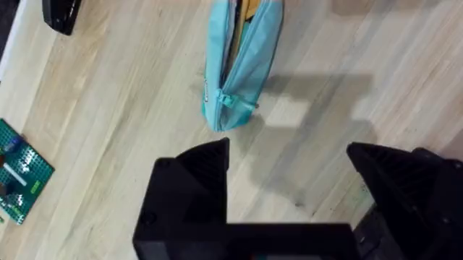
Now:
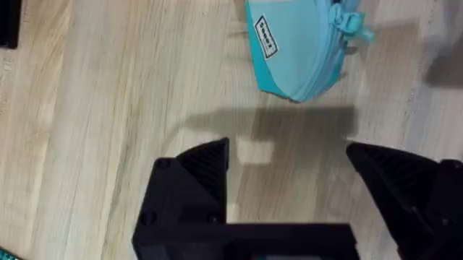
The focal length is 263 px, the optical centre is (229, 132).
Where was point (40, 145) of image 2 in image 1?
[72, 101]
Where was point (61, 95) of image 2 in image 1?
[91, 75]
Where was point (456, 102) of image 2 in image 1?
[309, 157]
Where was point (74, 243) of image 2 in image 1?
[79, 163]
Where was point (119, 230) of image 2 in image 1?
[106, 165]
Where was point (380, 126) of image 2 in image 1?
[264, 157]
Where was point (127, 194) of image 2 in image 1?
[115, 147]
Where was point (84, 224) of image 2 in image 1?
[87, 155]
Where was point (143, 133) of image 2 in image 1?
[133, 114]
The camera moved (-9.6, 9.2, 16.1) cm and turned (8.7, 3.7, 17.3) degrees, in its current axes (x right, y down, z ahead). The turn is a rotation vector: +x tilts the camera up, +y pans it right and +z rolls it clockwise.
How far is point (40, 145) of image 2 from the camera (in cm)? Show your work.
Same point in image 1: (72, 101)
Lens distortion: small
Corrected for the turn = (72, 101) rotated by (-8.7, -3.7, -17.3) degrees = (51, 193)
Parallax in y = 193 - 145 = 48 px
Pixels from centre = 193 - 132 = 61 px
Depth = (focal length * move down - pixels from centre * move ahead) / parallax = (263 * 9.2 - 61 * 16.1) / 48 = (2419.6 - 982.1) / 48 = 1437.5 / 48 = 29.9 cm
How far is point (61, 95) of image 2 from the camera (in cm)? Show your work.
Same point in image 1: (91, 75)
Lens distortion: small
Corrected for the turn = (91, 75) rotated by (-8.7, -3.7, -17.3) degrees = (65, 161)
Parallax in y = 161 - 95 = 66 px
Pixels from centre = 161 - 132 = 29 px
Depth = (focal length * move down - pixels from centre * move ahead) / parallax = (263 * 9.2 - 29 * 16.1) / 66 = (2419.6 - 466.9) / 66 = 1952.7 / 66 = 29.6 cm
